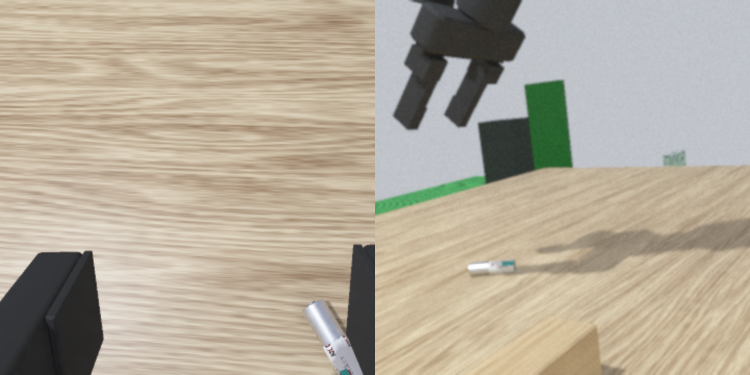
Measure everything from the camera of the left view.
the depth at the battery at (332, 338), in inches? Approximately 9.5 inches.
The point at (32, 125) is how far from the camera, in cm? I'd estimate 33.1 centimetres.
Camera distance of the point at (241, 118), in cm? 31.0 centimetres from the camera.
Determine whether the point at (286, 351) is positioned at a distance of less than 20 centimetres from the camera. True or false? False.
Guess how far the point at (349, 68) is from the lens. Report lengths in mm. Approximately 312 millimetres.
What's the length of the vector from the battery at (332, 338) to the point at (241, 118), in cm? Estimated: 15.2 centimetres.
